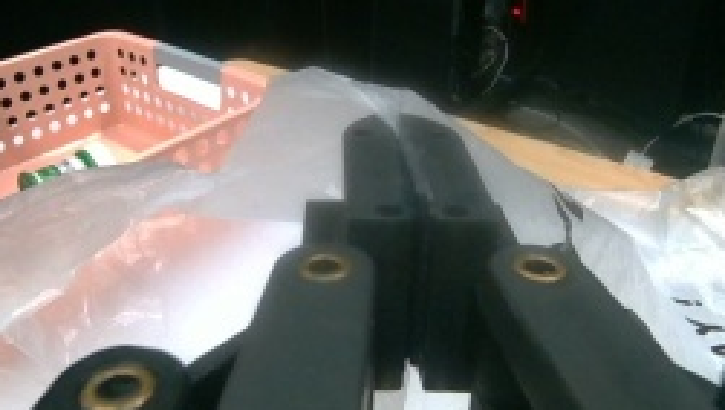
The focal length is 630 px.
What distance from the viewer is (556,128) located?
187.2cm

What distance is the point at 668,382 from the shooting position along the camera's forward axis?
57mm

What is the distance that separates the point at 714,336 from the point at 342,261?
0.304 meters

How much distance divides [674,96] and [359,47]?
852 mm

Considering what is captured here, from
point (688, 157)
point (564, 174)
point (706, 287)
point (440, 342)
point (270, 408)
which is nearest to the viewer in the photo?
point (270, 408)

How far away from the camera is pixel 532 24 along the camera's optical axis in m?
1.940

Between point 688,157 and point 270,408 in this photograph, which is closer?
point 270,408

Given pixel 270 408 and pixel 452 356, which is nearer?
pixel 270 408

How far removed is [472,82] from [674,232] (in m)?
1.578

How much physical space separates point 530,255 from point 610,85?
1.900 metres

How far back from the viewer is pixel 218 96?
0.452m

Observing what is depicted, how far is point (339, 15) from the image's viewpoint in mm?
1456

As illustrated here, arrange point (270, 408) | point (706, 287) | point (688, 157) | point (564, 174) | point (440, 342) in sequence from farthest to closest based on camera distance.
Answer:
point (688, 157) → point (564, 174) → point (706, 287) → point (440, 342) → point (270, 408)

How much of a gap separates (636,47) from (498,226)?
183.4 cm

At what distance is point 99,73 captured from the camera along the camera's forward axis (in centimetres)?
50.5

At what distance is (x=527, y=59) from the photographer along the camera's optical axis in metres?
1.995

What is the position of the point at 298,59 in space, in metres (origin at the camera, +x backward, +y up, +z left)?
(-1.531, 0.363, 0.158)

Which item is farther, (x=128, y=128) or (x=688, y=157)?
(x=688, y=157)

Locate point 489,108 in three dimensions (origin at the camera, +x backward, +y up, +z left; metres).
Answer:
(-1.937, 0.302, -0.393)

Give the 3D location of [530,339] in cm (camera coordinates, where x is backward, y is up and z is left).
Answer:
(-6.3, -1.3, -1.6)

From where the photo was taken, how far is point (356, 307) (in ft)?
0.220

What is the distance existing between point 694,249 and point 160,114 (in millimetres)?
387

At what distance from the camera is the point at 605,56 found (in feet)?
5.879
